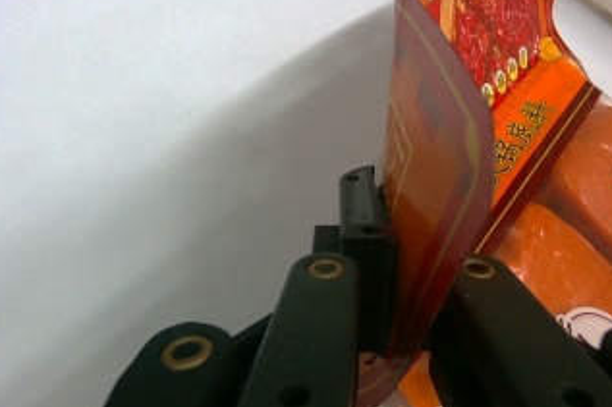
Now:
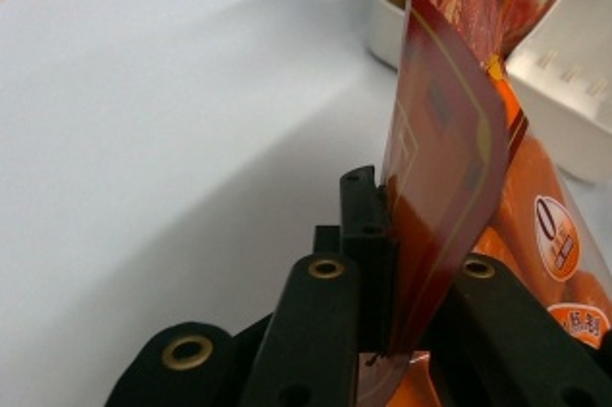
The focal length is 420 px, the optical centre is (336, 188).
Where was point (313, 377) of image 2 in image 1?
on the gripper
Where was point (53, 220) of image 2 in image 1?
[75, 96]
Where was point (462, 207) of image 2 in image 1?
on the gripper
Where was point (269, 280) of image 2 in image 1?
hidden
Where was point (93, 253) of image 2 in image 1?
[134, 152]
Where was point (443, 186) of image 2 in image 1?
on the gripper
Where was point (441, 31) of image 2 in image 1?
on the gripper
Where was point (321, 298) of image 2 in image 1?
on the gripper
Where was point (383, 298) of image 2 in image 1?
on the gripper
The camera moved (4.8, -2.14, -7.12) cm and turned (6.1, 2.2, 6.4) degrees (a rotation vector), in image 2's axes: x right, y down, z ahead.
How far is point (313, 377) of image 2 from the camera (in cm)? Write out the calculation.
Same point in image 1: it moves with the camera, so can't triangulate
Depth ≈ 5.0 cm
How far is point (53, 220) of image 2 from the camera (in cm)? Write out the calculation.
Same point in image 1: (75, 96)
Lens distortion: small
Corrected for the turn = (75, 96) rotated by (-6.1, -2.2, -6.4) degrees = (50, 171)
Parallax in y = 171 − 220 = -49 px
Pixels from centre = 171 − 188 = -17 px
Depth = (focal length × move down − pixels from centre × move ahead) / parallax = (420 × (-2.14) − (-17) × (-7.12)) / (-49) = (-898.8 − 121.04) / (-49) = -1019.84 / (-49) = 20.8 cm
